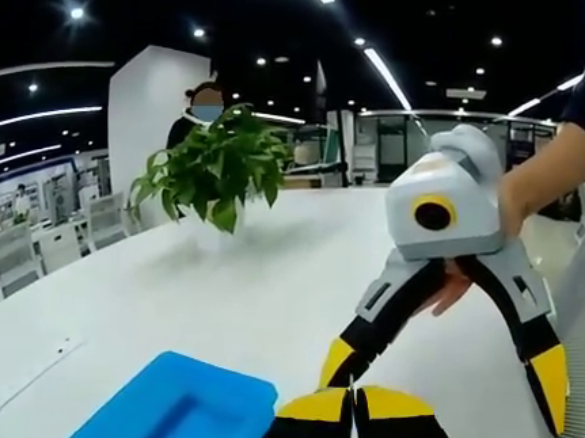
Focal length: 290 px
camera range to the surface at [189, 353]	0.30 metres
Euclidean distance the surface at [189, 353] to the surface at [208, 327]	0.06 metres
the surface at [129, 117] camera distance	2.73 metres
the surface at [539, 138] camera depth	3.90 metres
distance from camera to the surface at [380, 170]	5.34 metres
